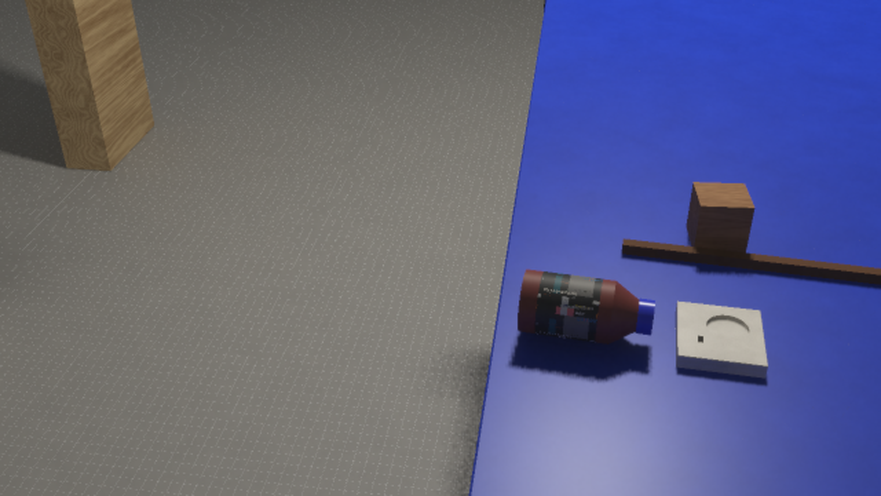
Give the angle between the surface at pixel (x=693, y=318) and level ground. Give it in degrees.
0
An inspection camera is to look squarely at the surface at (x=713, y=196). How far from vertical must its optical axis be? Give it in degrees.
0
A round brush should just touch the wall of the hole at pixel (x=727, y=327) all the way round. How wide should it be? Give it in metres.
0.04
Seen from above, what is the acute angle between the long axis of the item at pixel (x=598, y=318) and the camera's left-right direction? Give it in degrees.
14
